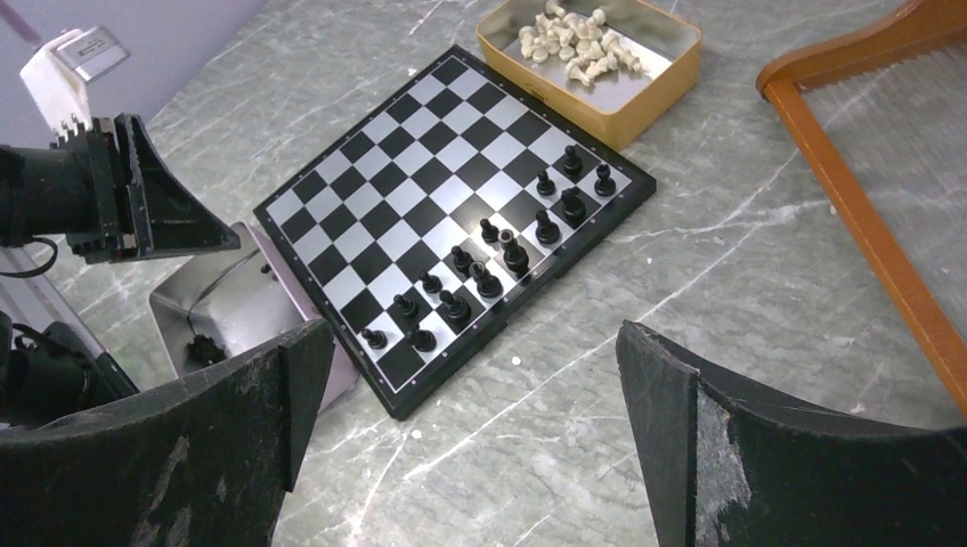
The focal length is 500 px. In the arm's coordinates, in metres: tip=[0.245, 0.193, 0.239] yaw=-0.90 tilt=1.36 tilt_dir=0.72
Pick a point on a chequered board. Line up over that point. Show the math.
Chequered board: pixel (431, 168)
Spot straight below the gripper: (568, 444)
Offset right in the image ~ -0.109 m
Offset up in the image ~ 0.252 m
Image right, in the arm's axes = (cos(yaw), sin(yaw)) = (cos(-0.90), sin(-0.90)) = (0.622, -0.783)
Image up, in the arm's axes = (-sin(yaw), cos(yaw)) = (0.783, 0.622)
Move = offset right * image right + offset up * image up = -0.109 * (0.622, -0.783) + 0.252 * (0.783, 0.622) = (0.130, 0.242) m
Target = tip + move = (0.245, 0.193) + (0.130, 0.242) = (0.375, 0.435) m
Distance to move = sqrt(0.130**2 + 0.242**2) = 0.275 m
Lined up to begin with (within 0.02 m)? 0.275 >= 0.02, so no
